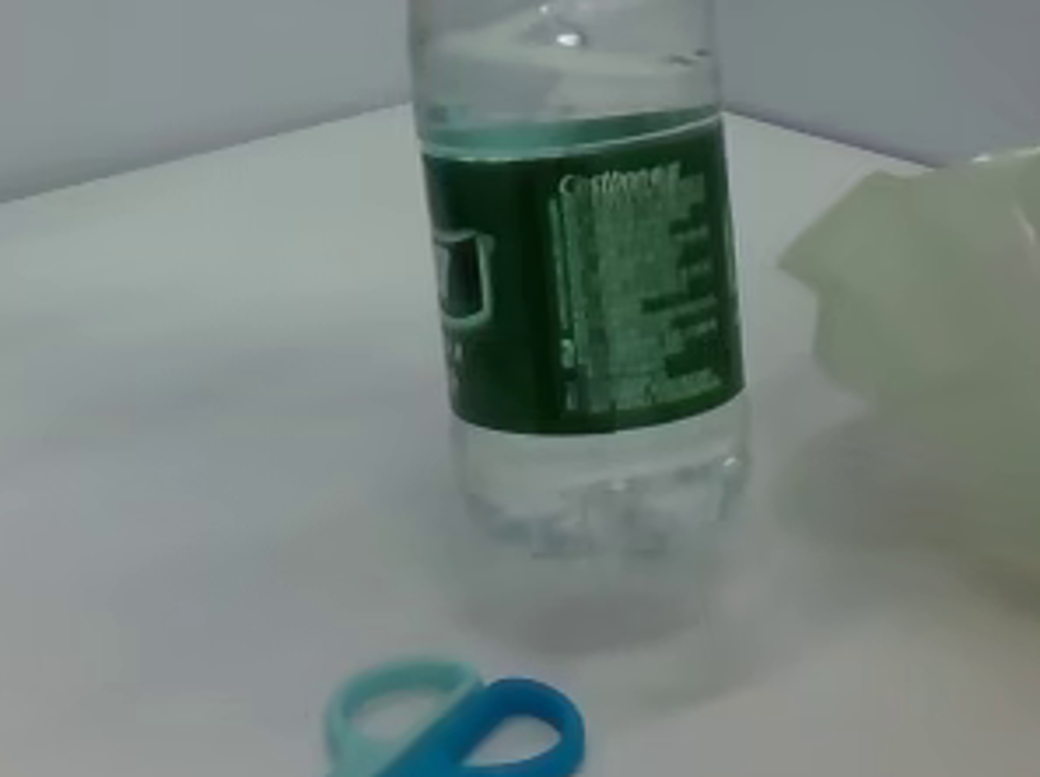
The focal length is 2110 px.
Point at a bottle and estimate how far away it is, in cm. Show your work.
Pixel: (558, 1)
Edges: (417, 125), (720, 94)
Span in the image = √((720 - 417)² + (125 - 94)²) = 305 px
True span ≈ 6.1 cm
Distance from the camera = focal length × true span / span in the image = 2110 × 6.1 / 305 = 42.2 cm
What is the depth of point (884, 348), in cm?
46.3
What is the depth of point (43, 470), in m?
0.581
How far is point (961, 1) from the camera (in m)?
0.702
